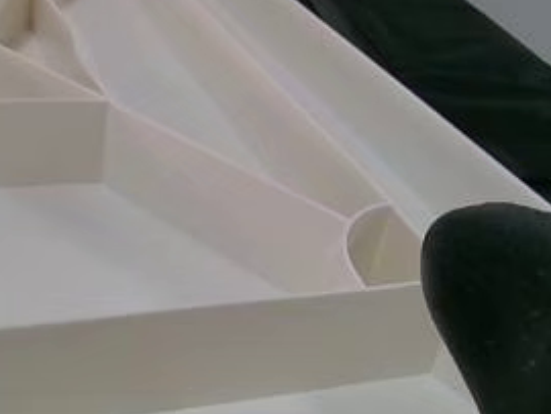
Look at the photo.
camera to pixel (523, 278) distance pls
Reply in plain English.
Answer: The camera is separated from pixel (523, 278) by 8.8 cm.
camera to pixel (111, 145) distance pls
Reply in plain English.
Answer: Looking through the camera, pixel (111, 145) is about 26.6 cm away.
pixel (147, 286) vs pixel (294, 406), which is further away
Reply in plain English.
Answer: Given pixel (147, 286) and pixel (294, 406), the farther one from the lens is pixel (147, 286).
Relative to the camera, is pixel (111, 178) farther off than pixel (523, 276)? True or false?
Answer: true
How far from pixel (294, 406) is pixel (523, 276)? Reply in plain English.
Answer: The segment joining pixel (523, 276) and pixel (294, 406) has a length of 10.8 cm.
